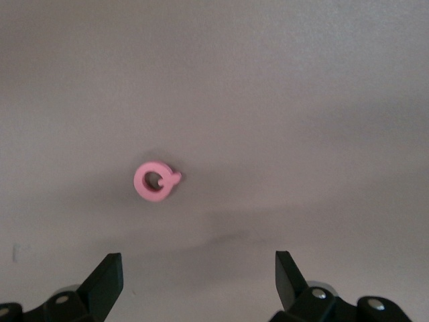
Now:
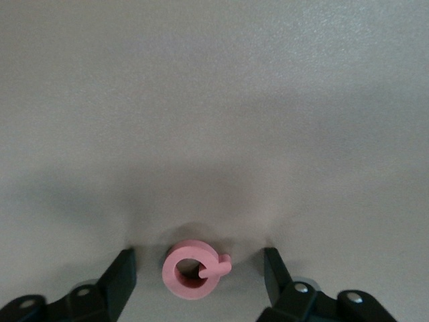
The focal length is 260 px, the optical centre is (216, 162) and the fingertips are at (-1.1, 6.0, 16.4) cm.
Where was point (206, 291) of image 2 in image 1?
[163, 195]
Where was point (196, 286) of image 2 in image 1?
[156, 191]
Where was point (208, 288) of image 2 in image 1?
[164, 193]
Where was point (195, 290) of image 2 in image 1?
[155, 194]
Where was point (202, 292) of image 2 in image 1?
[160, 195]
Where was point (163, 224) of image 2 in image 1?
[137, 149]
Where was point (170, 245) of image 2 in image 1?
[141, 163]
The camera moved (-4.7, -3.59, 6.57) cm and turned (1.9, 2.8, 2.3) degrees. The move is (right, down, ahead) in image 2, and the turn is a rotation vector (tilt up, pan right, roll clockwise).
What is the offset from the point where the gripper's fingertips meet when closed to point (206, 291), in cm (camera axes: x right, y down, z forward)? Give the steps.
Same point in image 1: (163, 195)
Lens distortion: small
Corrected for the turn = (163, 195) rotated by (-1.9, -2.8, -2.3) degrees = (151, 207)
Shift in y = 207 − 291 = -84 px
Pixels from centre = 207 − 162 = 45 px
Depth = (focal length × move down − pixels from centre × move ahead) ÷ shift = (260 × (-3.59) − 45 × 6.57) ÷ (-84) = (-933.4 − 295.65) ÷ (-84) = -1229.05 ÷ (-84) = 14.6 cm
Right of the camera = (x − centre x) × depth ÷ focal length = (206 − 216) × 14.6 ÷ 260 = -0.6 cm
Down from the camera = (y − centre y) × depth ÷ focal length = (291 − 162) × 14.6 ÷ 260 = 7.2 cm
Offset = (right, down, depth) − fingertips = (-0.6, 7.2, 14.6) − (-1.1, 6.0, 16.4) = (0.5, 1.2, -1.8) cm
Between the fingers? maybe
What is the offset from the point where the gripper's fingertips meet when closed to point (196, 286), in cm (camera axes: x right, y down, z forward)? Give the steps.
Same point in image 1: (156, 191)
Lens distortion: small
Corrected for the turn = (156, 191) rotated by (-1.9, -2.8, -2.3) degrees = (144, 203)
Shift in y = 203 − 286 = -83 px
Pixels from centre = 203 − 162 = 41 px
Depth = (focal length × move down − pixels from centre × move ahead) ÷ shift = (260 × (-3.59) − 41 × 6.57) ÷ (-83) = (-933.4 − 269.37) ÷ (-83) = -1202.77 ÷ (-83) = 14.5 cm
Right of the camera = (x − centre x) × depth ÷ focal length = (196 − 216) × 14.5 ÷ 260 = -1.1 cm
Down from the camera = (y − centre y) × depth ÷ focal length = (286 − 162) × 14.5 ÷ 260 = 6.9 cm
Offset = (right, down, depth) − fingertips = (-1.1, 6.9, 14.5) − (-1.1, 6.0, 16.4) = (0.0, 0.9, -1.9) cm
Between the fingers? yes
